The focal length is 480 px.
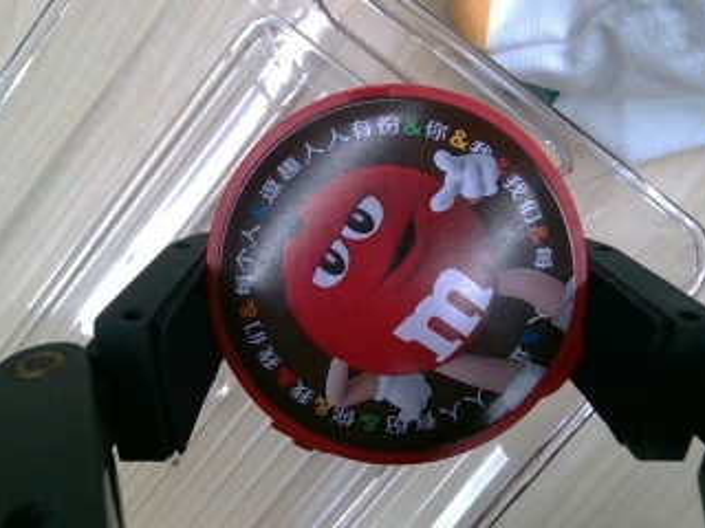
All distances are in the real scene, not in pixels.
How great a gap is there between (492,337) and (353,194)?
3.0cm

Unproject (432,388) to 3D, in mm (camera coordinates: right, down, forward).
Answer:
(12, 19, 74)

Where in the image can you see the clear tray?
(595, 166)

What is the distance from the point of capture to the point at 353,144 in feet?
0.238

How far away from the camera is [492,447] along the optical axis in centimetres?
18.4

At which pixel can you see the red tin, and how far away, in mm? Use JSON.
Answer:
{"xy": [397, 269], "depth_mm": 72}

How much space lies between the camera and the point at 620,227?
0.585ft

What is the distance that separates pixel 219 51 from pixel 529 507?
8.48 inches

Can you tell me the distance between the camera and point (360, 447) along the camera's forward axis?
76 millimetres

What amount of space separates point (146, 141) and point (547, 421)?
19.2 centimetres

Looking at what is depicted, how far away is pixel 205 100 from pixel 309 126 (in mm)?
134

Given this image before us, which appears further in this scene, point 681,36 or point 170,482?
point 170,482

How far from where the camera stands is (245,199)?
7.5 cm

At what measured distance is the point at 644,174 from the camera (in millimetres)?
177

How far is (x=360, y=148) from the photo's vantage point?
73mm

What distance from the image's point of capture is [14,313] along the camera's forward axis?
0.655 ft

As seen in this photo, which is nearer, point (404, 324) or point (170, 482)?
point (404, 324)

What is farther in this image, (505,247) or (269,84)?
(269,84)

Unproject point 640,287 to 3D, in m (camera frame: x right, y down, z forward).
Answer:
(0.044, 0.004, 0.073)
